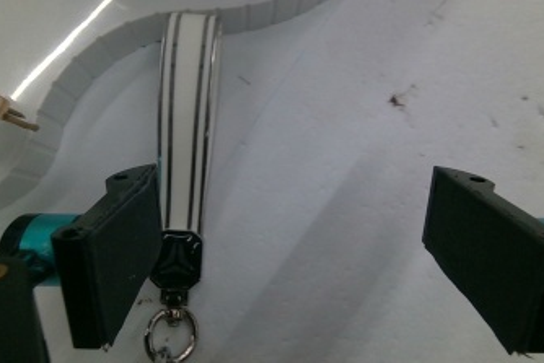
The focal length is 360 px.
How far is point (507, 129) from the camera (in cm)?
13.6
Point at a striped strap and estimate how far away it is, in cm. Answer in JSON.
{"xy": [188, 119], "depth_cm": 11.4}
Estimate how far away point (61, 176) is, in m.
0.125
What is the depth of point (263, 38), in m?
0.137
